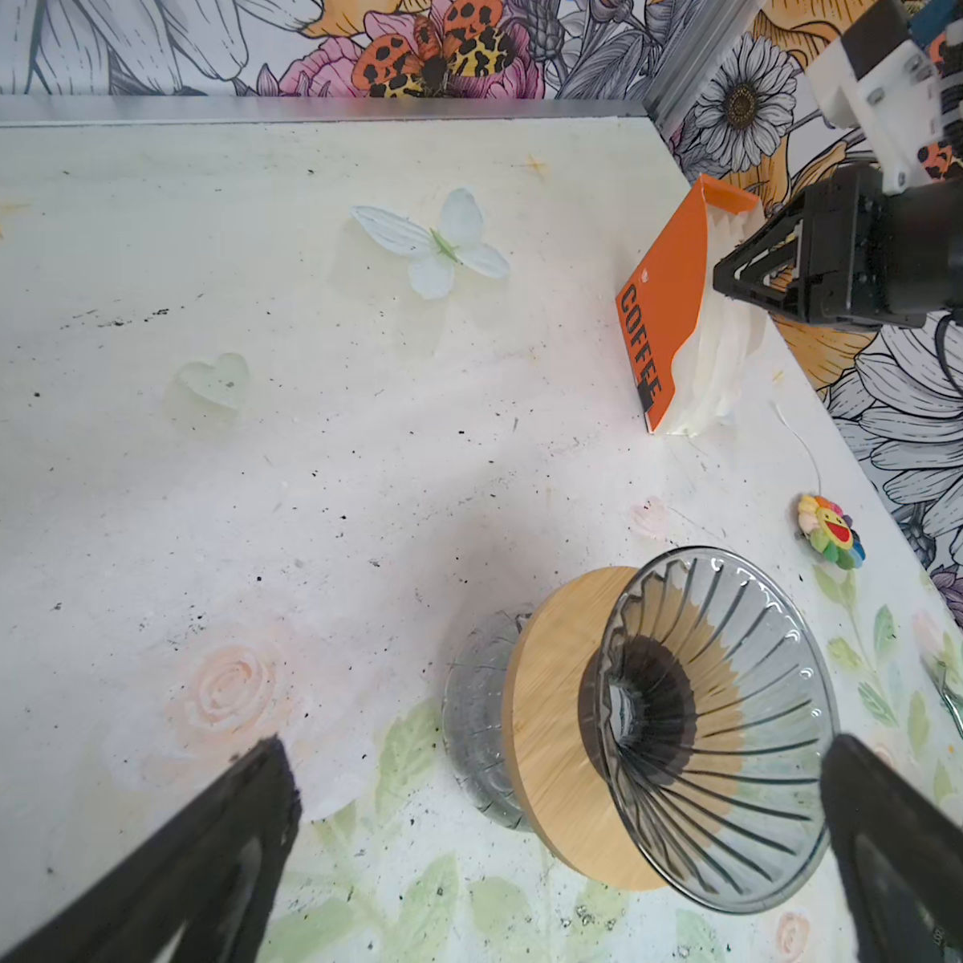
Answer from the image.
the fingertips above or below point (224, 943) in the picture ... above
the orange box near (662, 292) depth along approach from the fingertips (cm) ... 37
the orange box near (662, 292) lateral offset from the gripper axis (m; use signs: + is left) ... -0.08
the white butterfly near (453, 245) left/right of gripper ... left
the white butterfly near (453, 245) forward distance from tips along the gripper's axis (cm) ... 39
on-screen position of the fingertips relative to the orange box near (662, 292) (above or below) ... below
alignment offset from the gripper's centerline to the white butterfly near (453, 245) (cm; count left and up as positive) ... (8, 4)
